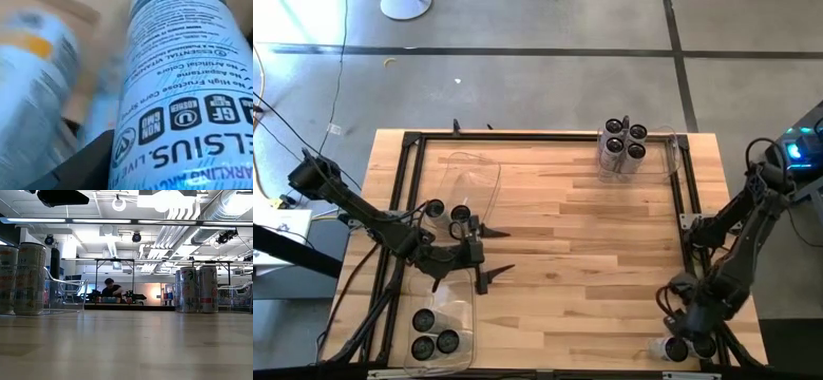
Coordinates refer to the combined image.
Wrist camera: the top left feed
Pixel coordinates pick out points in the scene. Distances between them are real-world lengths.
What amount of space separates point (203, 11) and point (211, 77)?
0.138ft

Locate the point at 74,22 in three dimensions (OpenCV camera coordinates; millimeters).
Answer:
(-33, -47, 213)

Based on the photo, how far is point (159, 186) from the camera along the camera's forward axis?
0.212 ft

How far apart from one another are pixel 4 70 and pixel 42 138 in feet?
0.12

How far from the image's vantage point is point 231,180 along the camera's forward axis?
0.06 metres

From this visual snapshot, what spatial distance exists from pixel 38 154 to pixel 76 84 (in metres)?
0.11

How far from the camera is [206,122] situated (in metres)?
0.07

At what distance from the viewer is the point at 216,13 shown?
116 millimetres

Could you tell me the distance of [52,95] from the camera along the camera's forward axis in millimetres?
161

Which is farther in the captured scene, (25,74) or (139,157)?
(25,74)

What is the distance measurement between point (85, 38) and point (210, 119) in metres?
0.16

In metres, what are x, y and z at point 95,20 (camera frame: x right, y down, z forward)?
(-0.019, -0.048, 0.210)

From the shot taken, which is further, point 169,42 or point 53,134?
point 53,134

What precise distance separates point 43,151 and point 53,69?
0.157 feet

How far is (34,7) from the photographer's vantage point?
8.22 inches

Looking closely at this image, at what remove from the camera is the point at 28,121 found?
0.14m

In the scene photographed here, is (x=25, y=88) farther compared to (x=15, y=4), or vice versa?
(x=15, y=4)

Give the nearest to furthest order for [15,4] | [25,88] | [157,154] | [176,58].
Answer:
[157,154], [176,58], [25,88], [15,4]

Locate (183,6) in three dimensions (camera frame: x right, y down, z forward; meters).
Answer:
(0.022, -0.034, 0.119)

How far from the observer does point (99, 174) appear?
0.08m

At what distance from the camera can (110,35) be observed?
0.707ft

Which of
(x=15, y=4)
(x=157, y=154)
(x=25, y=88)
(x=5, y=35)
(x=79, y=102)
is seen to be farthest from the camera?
(x=79, y=102)
